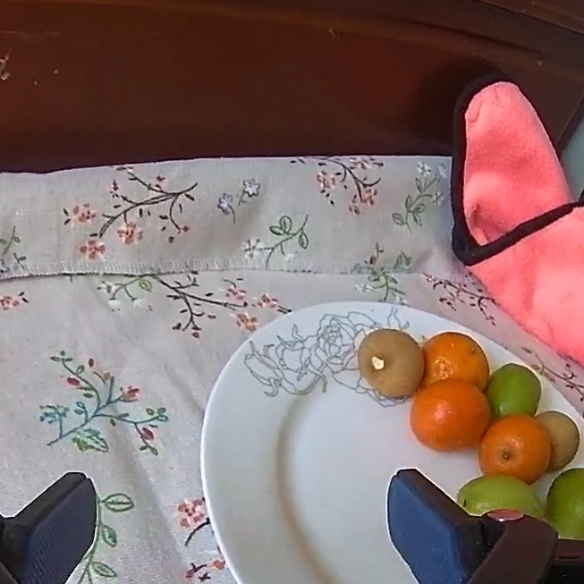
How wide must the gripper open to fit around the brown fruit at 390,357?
2.9 cm
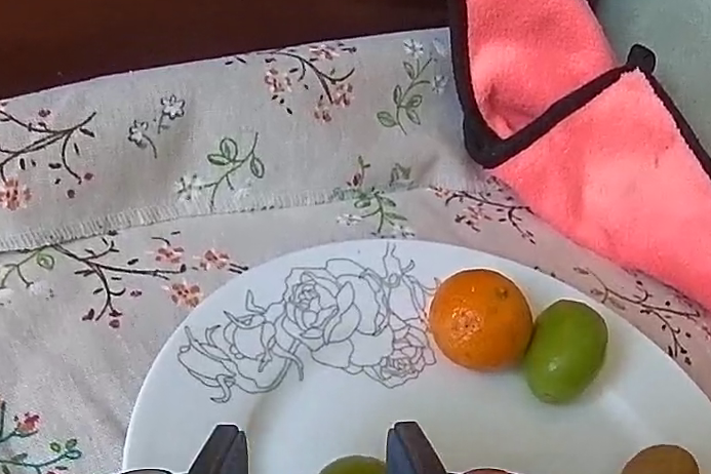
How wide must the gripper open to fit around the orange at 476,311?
3.4 cm
